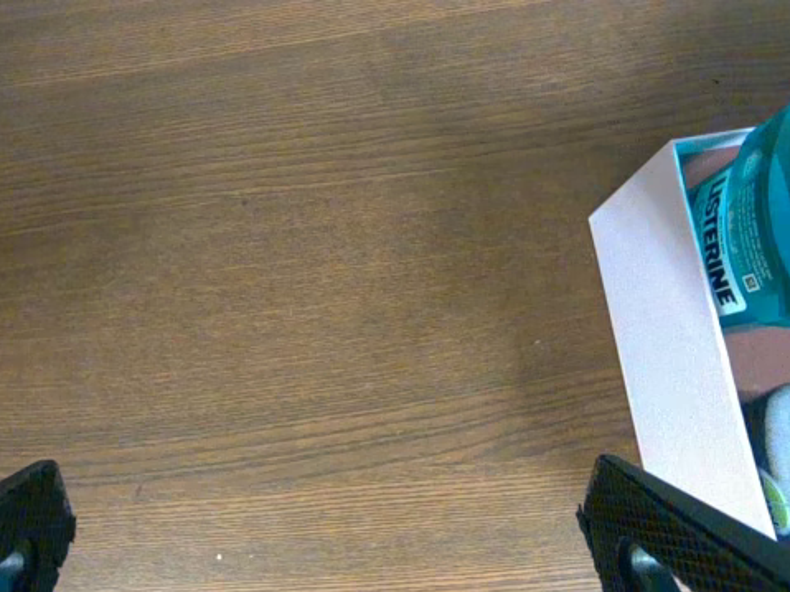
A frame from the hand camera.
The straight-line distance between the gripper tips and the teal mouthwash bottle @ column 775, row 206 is 0.182 meters.
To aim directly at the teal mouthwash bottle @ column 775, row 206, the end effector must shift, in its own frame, up.
